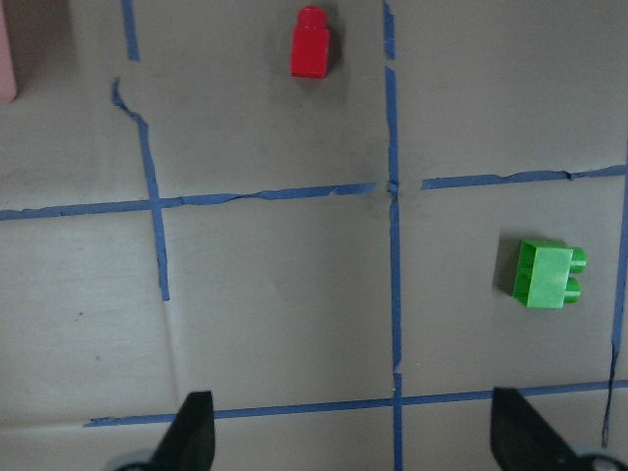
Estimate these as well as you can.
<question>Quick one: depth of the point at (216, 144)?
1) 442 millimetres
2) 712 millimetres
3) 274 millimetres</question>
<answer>1) 442 millimetres</answer>
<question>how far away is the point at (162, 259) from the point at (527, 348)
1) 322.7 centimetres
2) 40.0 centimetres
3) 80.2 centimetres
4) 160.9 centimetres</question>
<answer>2) 40.0 centimetres</answer>
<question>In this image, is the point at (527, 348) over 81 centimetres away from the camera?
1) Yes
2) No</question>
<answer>2) No</answer>
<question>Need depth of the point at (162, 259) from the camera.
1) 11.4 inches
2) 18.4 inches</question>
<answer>2) 18.4 inches</answer>
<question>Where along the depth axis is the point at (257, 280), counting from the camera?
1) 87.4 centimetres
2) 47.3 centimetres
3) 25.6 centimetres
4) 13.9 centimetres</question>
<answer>2) 47.3 centimetres</answer>
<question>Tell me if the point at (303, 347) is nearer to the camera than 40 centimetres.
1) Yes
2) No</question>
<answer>2) No</answer>
